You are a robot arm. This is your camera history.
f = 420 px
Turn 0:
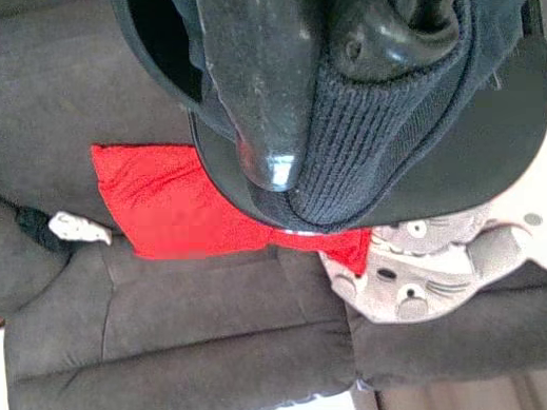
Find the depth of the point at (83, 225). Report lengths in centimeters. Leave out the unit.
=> 97.7
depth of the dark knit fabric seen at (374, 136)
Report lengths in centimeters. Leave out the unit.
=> 7.0
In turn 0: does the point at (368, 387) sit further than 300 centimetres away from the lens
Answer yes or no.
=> no
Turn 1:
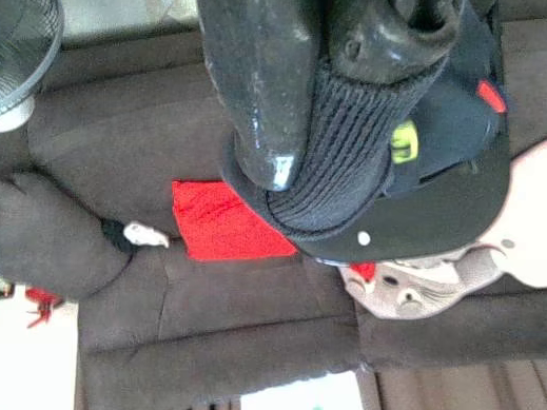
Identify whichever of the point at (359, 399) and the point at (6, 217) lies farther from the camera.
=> point at (359, 399)
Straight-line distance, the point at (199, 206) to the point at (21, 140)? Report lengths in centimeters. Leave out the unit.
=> 40.2
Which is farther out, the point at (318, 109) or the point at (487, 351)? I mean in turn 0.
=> point at (487, 351)
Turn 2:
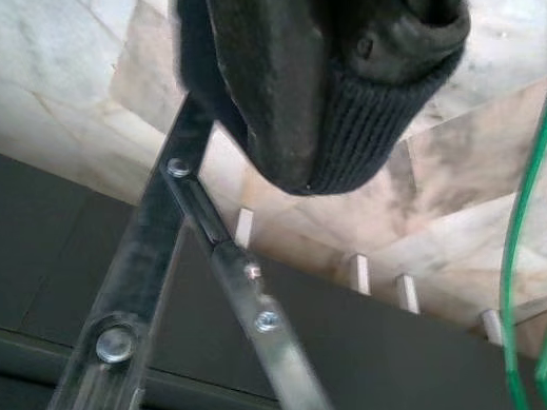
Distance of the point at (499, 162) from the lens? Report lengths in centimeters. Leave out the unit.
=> 99.7
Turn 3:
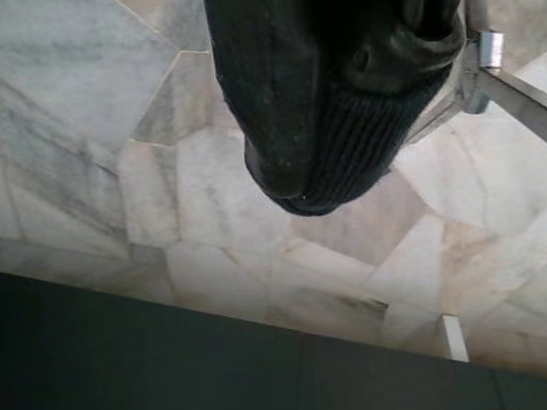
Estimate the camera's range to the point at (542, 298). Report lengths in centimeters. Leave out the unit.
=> 95.1
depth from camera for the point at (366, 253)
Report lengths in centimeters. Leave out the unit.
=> 95.1
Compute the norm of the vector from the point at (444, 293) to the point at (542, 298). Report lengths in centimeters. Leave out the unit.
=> 22.1
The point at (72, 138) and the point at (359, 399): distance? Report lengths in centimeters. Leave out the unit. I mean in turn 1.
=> 121.3
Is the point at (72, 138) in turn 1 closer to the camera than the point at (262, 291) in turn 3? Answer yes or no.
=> yes
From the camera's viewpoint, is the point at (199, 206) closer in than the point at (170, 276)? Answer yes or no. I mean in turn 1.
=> yes
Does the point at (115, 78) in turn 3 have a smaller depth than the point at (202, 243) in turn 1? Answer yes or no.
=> yes
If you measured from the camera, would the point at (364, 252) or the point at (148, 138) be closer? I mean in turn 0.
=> point at (148, 138)
